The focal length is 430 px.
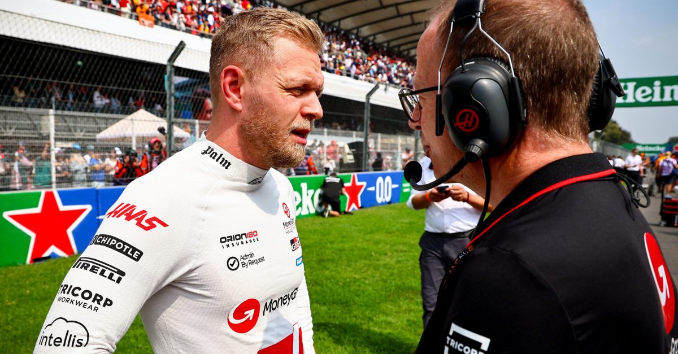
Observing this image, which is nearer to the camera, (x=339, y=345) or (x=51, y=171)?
(x=339, y=345)

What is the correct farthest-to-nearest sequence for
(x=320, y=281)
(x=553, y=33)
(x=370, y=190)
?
(x=370, y=190) > (x=320, y=281) > (x=553, y=33)

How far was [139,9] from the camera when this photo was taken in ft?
48.3

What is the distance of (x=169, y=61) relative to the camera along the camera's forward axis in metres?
7.18

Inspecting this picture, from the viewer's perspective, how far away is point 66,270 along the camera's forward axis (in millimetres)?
5914

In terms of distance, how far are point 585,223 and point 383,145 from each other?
42.8ft

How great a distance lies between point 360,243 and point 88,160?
495cm

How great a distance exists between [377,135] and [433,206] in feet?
31.0

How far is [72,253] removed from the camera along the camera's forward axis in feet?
22.4

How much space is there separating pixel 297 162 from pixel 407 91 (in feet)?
2.36

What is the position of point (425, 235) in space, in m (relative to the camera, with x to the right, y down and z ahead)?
(0.80, 0.55, 4.01)

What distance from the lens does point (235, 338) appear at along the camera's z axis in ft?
5.15

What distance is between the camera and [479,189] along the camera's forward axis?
1111 mm

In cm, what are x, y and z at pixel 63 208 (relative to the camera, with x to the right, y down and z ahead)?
(-430, 49, 673)

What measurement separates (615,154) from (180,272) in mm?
30611

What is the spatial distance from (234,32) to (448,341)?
143 cm

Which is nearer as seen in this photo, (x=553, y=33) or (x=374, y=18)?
(x=553, y=33)

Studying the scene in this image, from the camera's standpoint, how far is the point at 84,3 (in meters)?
13.2

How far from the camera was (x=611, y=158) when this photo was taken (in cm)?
1805

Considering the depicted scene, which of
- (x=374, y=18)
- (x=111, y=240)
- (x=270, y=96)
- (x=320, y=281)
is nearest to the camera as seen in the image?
(x=111, y=240)

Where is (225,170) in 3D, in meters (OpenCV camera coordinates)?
(-0.45, -0.02, 1.71)

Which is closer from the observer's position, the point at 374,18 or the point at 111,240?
the point at 111,240

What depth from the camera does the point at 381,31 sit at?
34.3 metres
